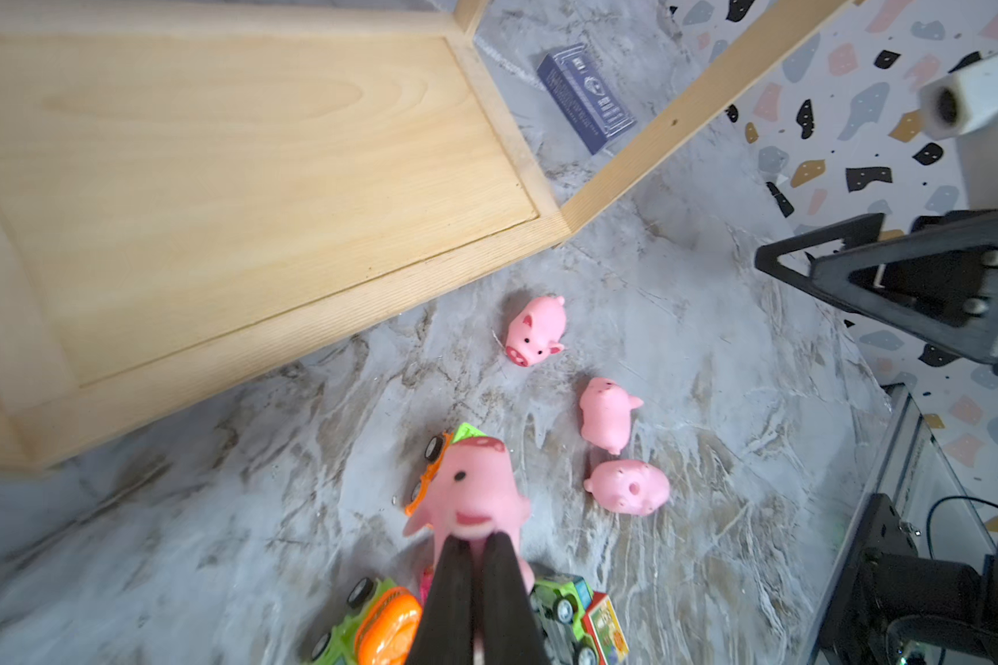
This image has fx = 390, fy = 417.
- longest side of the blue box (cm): 8.8
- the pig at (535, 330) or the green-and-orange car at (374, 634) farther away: pig
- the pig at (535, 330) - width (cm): 3.5
